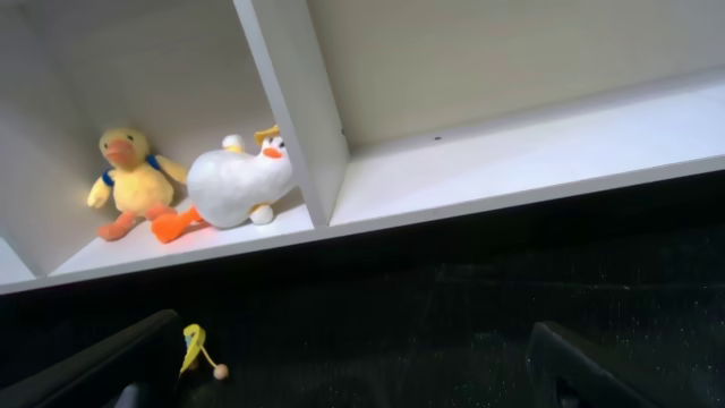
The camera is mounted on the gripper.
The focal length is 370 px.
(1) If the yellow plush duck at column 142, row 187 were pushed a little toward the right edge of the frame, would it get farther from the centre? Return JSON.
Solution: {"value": "no"}
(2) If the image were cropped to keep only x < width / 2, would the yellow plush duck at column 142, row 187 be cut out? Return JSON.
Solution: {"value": "no"}
